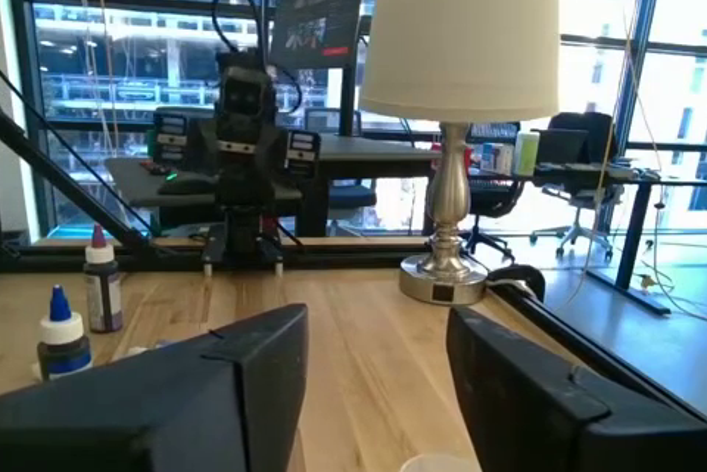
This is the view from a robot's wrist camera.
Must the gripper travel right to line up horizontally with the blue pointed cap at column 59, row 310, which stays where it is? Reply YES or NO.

NO.

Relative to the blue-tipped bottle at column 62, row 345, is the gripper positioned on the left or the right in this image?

right

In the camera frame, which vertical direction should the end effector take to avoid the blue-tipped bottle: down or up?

up

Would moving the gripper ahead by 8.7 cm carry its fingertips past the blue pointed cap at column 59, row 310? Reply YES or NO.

NO.

